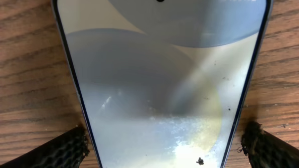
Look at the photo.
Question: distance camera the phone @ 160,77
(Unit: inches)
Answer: The phone @ 160,77 appears at a camera distance of 3.1 inches.

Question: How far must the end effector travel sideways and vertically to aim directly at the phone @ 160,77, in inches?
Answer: The alignment correction needed for the phone @ 160,77 in the tool frame is 0.0 inches to the right and 1.5 inches up.

